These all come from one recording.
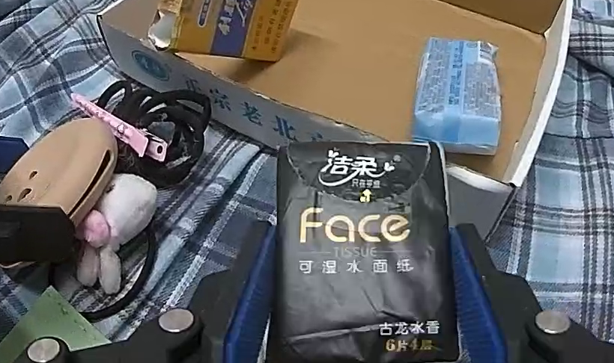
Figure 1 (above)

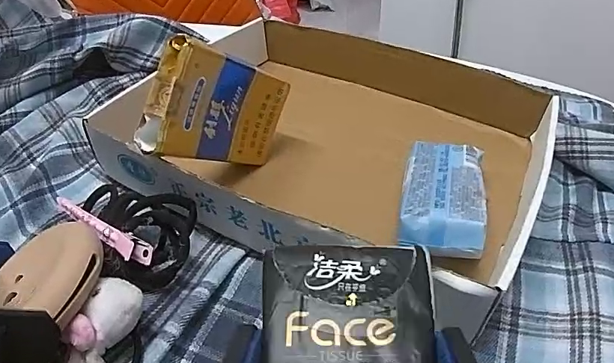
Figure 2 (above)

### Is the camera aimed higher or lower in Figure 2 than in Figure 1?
higher

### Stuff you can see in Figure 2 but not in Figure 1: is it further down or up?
up

